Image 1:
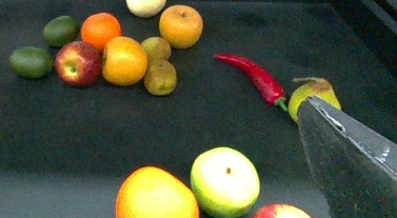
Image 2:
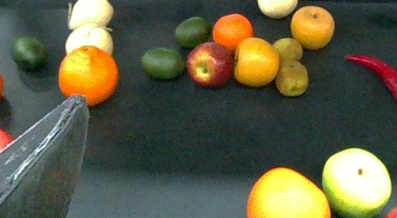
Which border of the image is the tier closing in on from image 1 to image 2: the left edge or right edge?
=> right edge
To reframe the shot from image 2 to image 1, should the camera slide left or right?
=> right
